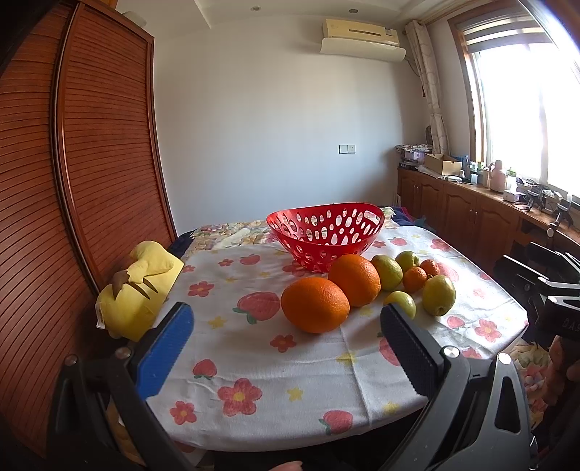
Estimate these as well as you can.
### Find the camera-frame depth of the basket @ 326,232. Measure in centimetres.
Around 55.7 cm.

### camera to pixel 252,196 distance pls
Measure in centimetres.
220.0 cm.

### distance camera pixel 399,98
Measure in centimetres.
It's roughly 179.8 cm from the lens.

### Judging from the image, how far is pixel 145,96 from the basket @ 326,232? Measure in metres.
Approximately 1.226 m.

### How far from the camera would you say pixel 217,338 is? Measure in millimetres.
Looks like 301 mm.

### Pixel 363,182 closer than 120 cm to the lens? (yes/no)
no

